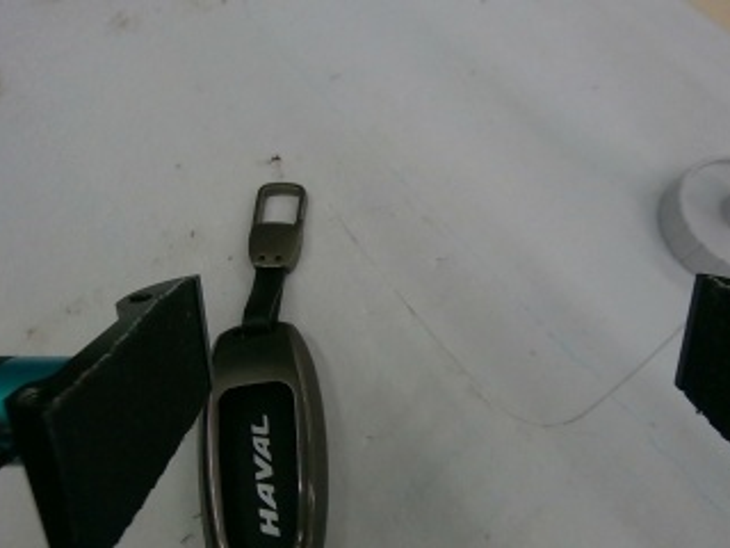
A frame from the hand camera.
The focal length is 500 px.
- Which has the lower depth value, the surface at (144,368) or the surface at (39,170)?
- the surface at (144,368)
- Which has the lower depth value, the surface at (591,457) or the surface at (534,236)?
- the surface at (591,457)
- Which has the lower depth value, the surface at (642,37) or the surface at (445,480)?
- the surface at (445,480)
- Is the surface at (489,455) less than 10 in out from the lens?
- yes
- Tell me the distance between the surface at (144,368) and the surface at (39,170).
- 7.8 in
